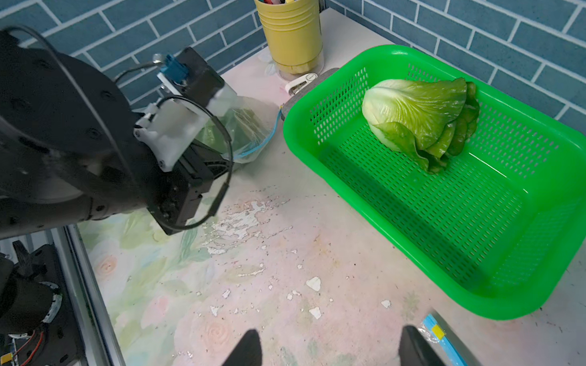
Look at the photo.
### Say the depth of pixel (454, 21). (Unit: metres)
0.475 metres

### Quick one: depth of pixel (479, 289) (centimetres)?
32.1 centimetres

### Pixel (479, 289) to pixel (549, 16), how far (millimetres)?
380 millimetres

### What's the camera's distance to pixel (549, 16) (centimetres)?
35.2 centimetres

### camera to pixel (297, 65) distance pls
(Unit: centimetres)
55.1 centimetres

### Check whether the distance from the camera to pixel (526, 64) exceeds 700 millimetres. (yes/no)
no

